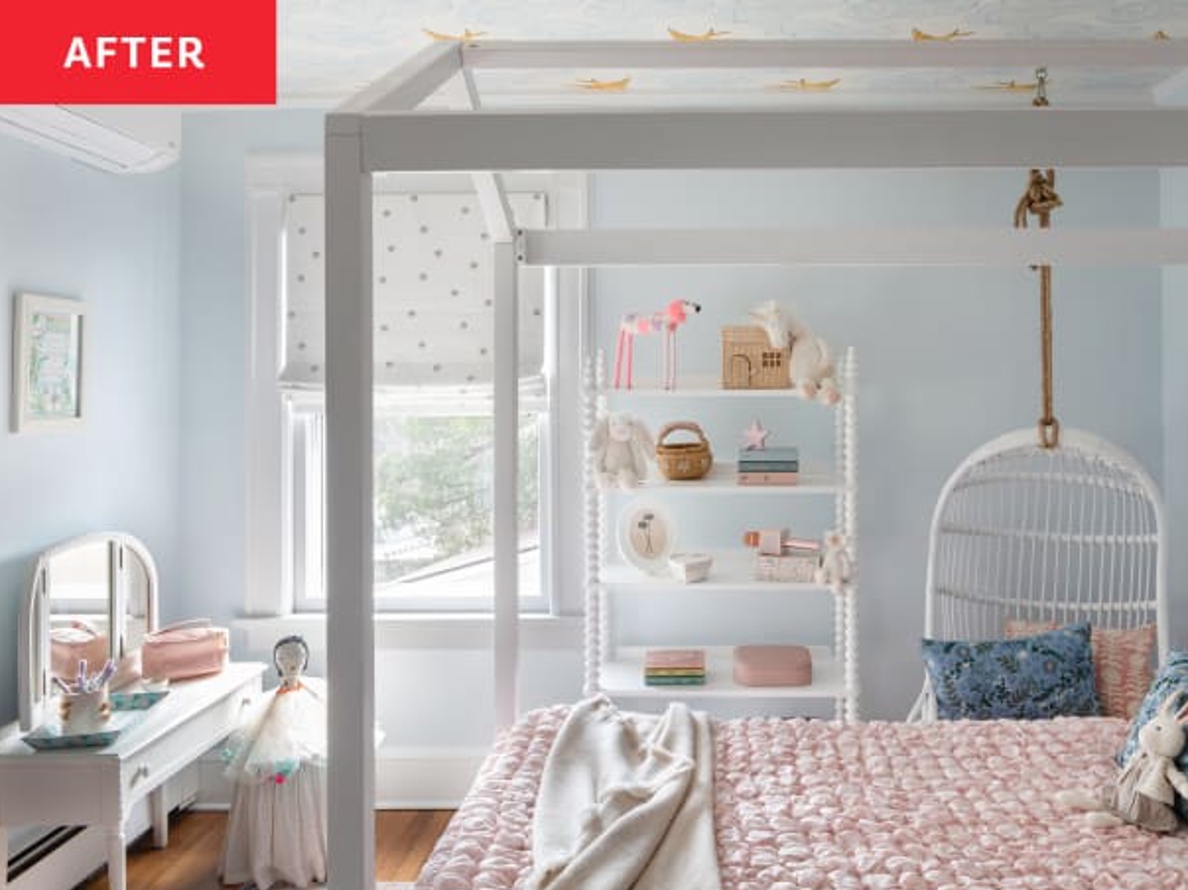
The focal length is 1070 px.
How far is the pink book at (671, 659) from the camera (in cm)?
333.1
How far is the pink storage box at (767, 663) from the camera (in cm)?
328.9
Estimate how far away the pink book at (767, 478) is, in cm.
327.9
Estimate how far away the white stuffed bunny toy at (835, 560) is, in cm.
324.4
